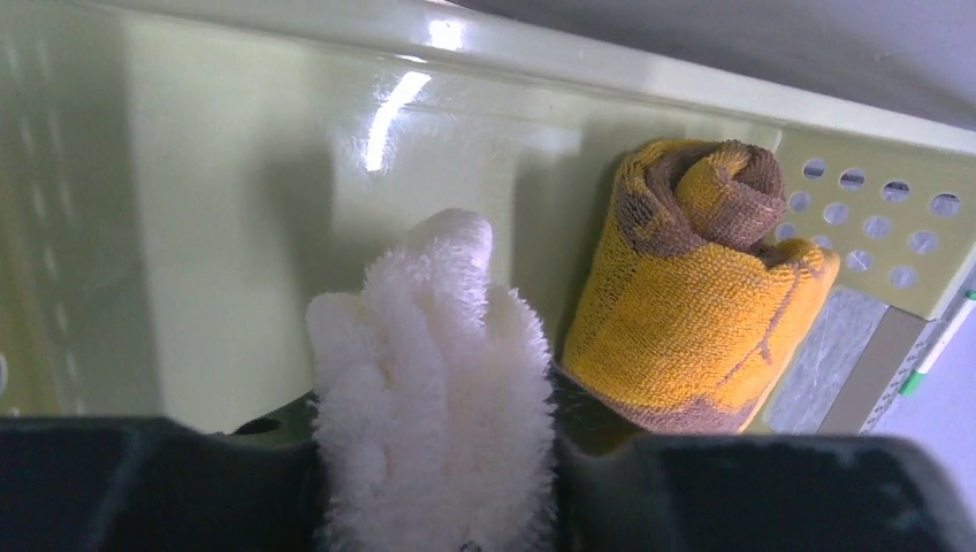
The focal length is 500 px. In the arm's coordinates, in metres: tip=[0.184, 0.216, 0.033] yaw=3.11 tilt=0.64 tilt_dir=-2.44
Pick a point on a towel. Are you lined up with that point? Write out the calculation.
Towel: at (435, 436)
Spot straight below the gripper: (426, 293)
Gap right in the picture ~ -0.034 m
Gap up in the picture ~ 0.028 m, ignoring height (the point only appears below the landing spot because of the viewpoint)
Picture right, in the arm's axes = (cos(yaw), sin(yaw)) = (cos(3.11), sin(3.11)) = (-1.000, 0.032)
Picture up, in the arm's axes = (-sin(yaw), cos(yaw)) = (-0.032, -1.000)
Move = gap right * picture right + gap up * picture up = -0.034 * (-1.000, 0.032) + 0.028 * (-0.032, -1.000) = (0.033, -0.029) m
Target = tip + move = (0.184, 0.216) + (0.033, -0.029) = (0.217, 0.187) m
Distance to move = sqrt(0.033**2 + (-0.029)**2) = 0.044 m
Lined up (within 0.02 m)? 0.044 >= 0.02, so no
